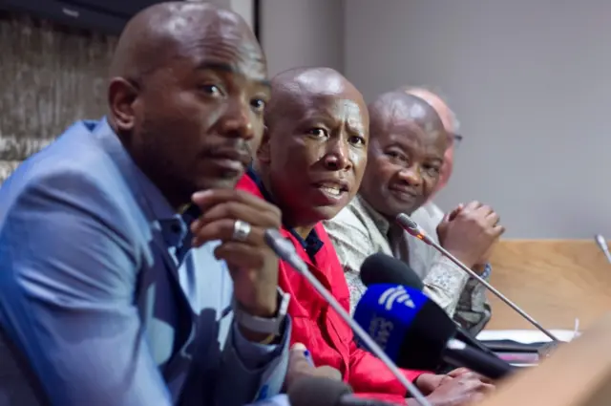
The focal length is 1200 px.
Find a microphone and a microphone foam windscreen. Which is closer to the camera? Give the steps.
Microphone: at (443, 251), depth ≈ 217.5 cm
Microphone foam windscreen: at (405, 325), depth ≈ 181.4 cm
Depths: 181.4 < 217.5
Answer: microphone foam windscreen
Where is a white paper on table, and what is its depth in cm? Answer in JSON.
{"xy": [526, 335], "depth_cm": 307.5}
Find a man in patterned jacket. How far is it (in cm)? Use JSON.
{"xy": [410, 194], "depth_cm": 257.0}
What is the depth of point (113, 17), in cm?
311.5
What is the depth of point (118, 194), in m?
1.65
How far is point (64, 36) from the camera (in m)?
3.13
